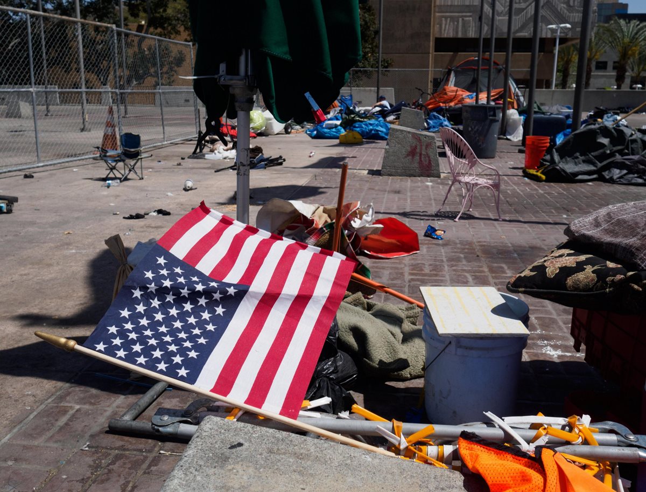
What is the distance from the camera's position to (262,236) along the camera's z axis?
3352mm

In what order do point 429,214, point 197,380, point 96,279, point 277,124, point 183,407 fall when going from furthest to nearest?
point 277,124 → point 429,214 → point 96,279 → point 183,407 → point 197,380

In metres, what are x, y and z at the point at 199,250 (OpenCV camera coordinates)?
(-0.62, 0.02, 3.16)

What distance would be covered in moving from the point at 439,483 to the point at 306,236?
3.76 meters

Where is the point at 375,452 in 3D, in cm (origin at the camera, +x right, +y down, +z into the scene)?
(20, 79, 239)

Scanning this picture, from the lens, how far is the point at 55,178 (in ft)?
37.6

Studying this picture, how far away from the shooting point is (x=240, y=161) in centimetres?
416

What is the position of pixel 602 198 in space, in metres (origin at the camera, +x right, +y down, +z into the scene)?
(4.58, -0.79, 10.21)

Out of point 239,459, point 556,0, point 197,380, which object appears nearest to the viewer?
point 239,459

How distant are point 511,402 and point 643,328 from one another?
761mm

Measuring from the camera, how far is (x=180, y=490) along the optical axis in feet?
6.63

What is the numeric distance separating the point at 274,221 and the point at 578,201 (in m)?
5.99

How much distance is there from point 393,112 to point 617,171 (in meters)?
14.1

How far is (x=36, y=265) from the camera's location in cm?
602

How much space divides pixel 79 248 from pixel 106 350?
4214 mm

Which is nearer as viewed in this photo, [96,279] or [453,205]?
[96,279]

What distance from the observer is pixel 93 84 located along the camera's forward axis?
20.3 meters

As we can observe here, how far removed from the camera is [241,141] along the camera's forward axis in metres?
4.16

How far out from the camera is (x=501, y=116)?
20.9 meters

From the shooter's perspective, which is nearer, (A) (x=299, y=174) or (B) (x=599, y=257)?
(B) (x=599, y=257)

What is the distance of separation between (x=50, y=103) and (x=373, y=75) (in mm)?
24605

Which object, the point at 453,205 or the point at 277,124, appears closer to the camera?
the point at 453,205

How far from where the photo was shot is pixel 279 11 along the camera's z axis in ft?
12.1
